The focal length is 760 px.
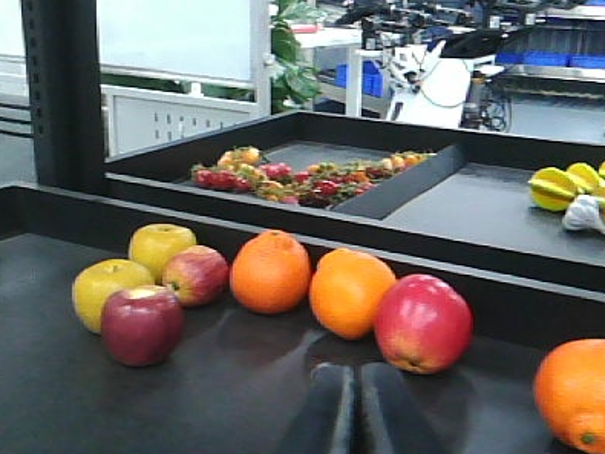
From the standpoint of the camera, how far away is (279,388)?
708 mm

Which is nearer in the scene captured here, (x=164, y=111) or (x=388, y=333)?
(x=388, y=333)

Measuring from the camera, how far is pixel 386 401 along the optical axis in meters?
0.104

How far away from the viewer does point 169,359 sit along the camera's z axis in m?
0.761

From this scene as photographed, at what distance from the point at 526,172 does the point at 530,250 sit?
682 mm

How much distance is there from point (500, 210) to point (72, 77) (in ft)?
2.287

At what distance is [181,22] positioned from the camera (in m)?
1.720

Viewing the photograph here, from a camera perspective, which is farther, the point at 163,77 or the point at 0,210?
the point at 163,77

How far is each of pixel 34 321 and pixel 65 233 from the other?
0.911 feet

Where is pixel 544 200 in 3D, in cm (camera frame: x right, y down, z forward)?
(40.8, -4.5, 125.8)

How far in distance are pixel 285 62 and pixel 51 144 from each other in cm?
153.5

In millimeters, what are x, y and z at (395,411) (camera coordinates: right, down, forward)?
(12, 25, 100)

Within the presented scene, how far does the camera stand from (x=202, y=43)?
1709 mm

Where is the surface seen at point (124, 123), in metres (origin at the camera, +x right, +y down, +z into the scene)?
(-0.436, -0.256, 1.924)

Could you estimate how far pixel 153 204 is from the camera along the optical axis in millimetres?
1137

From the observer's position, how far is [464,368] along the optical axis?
746 millimetres

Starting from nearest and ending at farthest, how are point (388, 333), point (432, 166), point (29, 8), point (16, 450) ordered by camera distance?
point (16, 450), point (388, 333), point (29, 8), point (432, 166)

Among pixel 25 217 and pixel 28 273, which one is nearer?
pixel 28 273

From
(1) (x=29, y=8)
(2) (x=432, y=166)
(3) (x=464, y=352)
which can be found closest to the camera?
(3) (x=464, y=352)

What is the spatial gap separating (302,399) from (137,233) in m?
0.355

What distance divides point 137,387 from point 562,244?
0.673 meters

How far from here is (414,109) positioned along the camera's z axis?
133.00 inches

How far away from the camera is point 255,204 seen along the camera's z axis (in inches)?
41.50
